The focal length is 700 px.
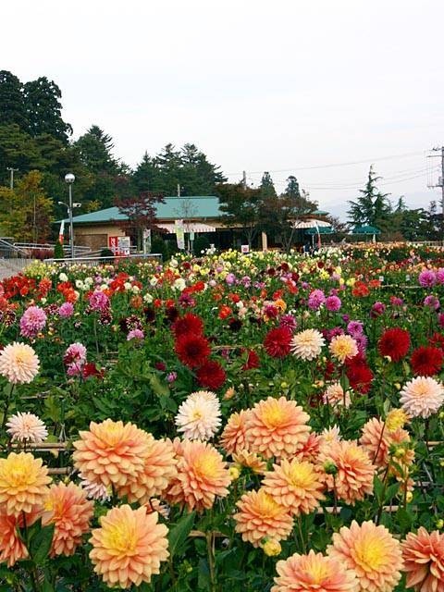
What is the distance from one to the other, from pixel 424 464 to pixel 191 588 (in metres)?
0.87

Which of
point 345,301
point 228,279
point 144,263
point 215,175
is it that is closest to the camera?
point 345,301

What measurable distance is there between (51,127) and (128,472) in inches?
2466

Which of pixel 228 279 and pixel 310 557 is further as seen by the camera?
pixel 228 279

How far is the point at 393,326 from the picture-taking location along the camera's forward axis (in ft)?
13.6

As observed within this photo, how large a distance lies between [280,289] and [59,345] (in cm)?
266

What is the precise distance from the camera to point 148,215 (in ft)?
111

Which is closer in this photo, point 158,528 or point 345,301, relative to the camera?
point 158,528

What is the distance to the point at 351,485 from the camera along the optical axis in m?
1.20

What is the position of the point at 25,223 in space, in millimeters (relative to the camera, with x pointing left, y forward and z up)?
(10457, 37188, 3863)

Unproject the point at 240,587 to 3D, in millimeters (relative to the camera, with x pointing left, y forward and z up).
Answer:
(-35, 1275, -532)

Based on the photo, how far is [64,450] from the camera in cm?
222

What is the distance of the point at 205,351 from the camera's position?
2146mm

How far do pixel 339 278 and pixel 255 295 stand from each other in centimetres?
108

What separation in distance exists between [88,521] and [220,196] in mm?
34843

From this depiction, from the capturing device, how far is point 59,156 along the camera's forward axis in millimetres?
50688

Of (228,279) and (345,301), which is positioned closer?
(345,301)

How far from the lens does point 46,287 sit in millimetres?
6027

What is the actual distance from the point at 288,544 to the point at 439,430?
121cm

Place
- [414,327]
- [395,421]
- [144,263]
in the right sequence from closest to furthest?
1. [395,421]
2. [414,327]
3. [144,263]

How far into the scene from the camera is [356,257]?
1781 cm

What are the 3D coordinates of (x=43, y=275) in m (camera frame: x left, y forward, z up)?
(2.96, 11.55, 0.34)

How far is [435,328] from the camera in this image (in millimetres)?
4008
